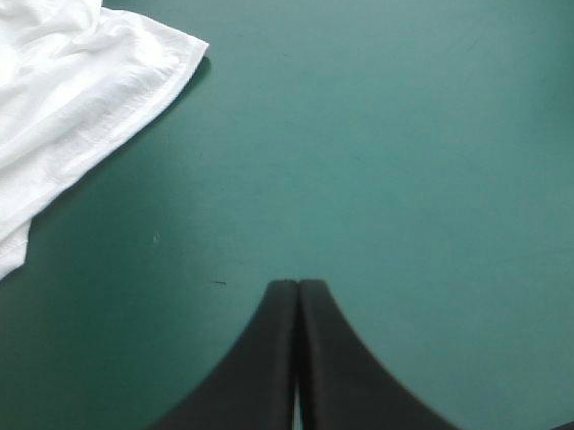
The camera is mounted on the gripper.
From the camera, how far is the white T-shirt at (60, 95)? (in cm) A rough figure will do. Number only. 37
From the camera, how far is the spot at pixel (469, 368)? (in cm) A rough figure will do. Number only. 28
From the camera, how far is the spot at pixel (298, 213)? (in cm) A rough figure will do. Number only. 33
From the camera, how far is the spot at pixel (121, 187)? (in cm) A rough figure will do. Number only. 34
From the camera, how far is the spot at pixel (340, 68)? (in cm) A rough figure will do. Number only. 41
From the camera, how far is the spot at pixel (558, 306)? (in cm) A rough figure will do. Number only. 31
